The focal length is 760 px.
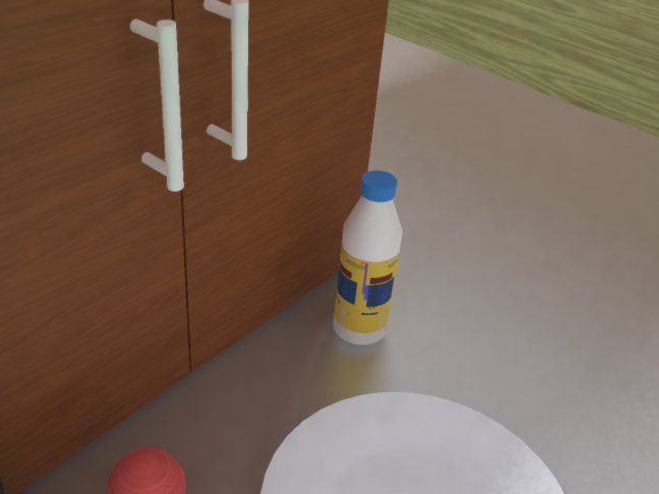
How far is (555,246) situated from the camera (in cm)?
87.8

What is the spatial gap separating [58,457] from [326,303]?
301 millimetres

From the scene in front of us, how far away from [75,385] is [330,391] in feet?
0.732

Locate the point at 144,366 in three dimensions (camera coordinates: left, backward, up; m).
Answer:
(0.152, -0.615, -0.098)

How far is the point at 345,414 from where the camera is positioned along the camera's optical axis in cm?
63.3

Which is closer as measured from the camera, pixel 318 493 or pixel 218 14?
pixel 218 14

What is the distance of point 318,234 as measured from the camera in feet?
2.424

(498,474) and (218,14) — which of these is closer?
(218,14)

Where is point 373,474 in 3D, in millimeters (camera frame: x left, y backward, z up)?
(-34, -600, -180)

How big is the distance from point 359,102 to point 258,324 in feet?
0.756

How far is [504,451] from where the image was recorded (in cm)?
61.8

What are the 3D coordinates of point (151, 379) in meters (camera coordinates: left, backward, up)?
(0.149, -0.630, -0.111)

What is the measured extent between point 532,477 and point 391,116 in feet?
2.086

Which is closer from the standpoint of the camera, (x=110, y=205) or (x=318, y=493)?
(x=110, y=205)

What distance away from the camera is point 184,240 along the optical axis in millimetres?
585

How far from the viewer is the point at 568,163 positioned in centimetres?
103.7

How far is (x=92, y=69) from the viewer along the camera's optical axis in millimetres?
447

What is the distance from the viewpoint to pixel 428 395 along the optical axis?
2.147 feet

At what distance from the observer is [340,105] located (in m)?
0.670

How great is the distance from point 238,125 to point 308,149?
14.7 cm

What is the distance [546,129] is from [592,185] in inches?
6.04
